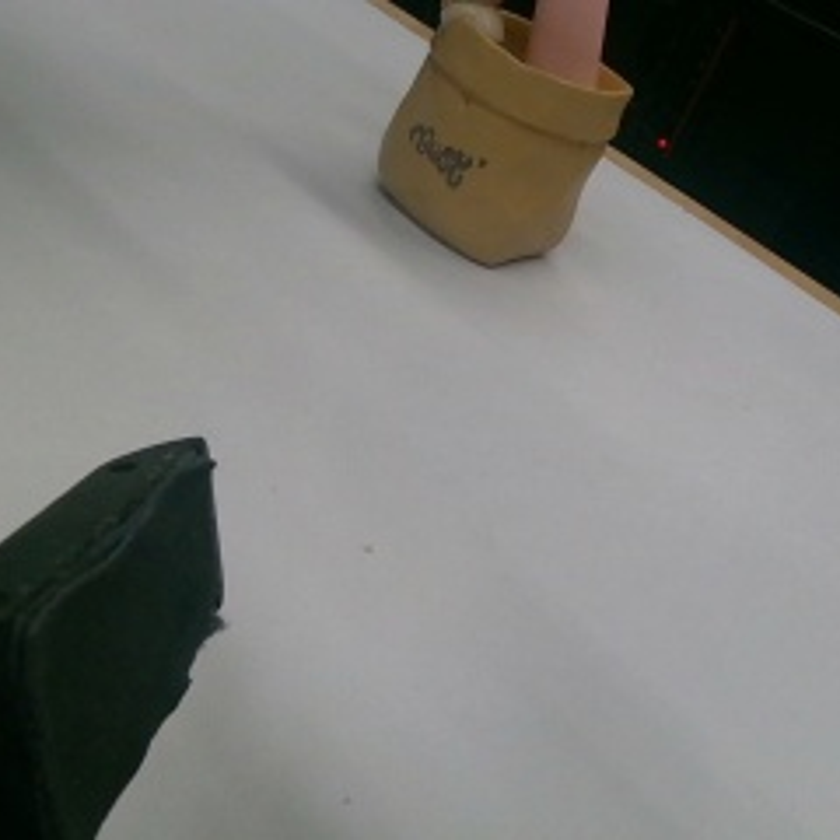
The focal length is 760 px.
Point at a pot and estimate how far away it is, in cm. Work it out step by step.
Pixel: (495, 166)
Edges: (407, 95), (584, 181)
Apparent span = √((584 − 407)² + (181 − 95)²) = 197 px
Physical span ≈ 7.6 cm
Depth = focal length × physical span / apparent span = 760 × 7.6 / 197 = 29.3 cm
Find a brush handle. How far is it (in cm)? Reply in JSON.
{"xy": [572, 40], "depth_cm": 29.3}
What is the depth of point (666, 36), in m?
1.794
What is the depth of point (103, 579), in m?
0.066
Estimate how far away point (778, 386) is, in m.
0.325
